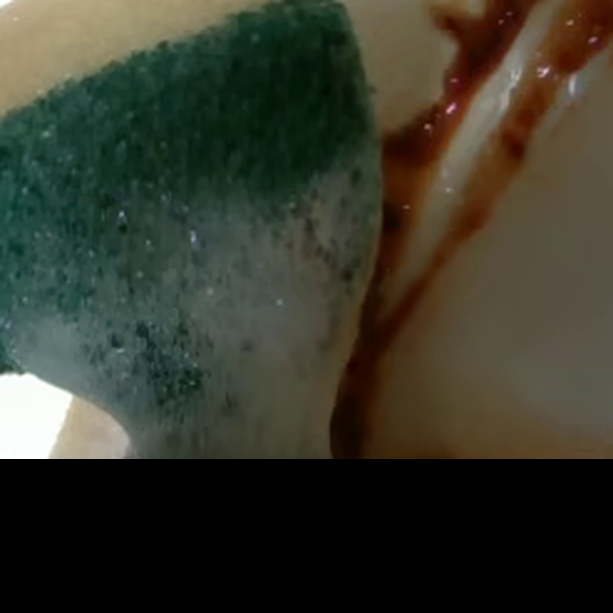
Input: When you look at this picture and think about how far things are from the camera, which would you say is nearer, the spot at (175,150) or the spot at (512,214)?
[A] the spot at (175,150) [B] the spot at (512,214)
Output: [A]
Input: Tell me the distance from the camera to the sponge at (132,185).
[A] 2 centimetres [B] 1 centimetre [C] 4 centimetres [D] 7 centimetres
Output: [D]
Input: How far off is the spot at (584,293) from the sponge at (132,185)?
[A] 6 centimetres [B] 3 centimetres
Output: [A]
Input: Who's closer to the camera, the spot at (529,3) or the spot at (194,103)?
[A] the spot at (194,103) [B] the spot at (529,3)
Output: [A]
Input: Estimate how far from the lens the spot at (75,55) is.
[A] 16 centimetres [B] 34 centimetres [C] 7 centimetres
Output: [C]
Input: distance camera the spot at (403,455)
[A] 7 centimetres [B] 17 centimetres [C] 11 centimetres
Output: [C]
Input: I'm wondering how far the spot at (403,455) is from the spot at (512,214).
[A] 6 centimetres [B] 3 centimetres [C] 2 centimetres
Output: [B]
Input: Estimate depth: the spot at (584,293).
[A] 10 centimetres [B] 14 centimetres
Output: [A]
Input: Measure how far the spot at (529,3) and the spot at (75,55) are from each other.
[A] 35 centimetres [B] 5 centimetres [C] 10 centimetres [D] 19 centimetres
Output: [B]
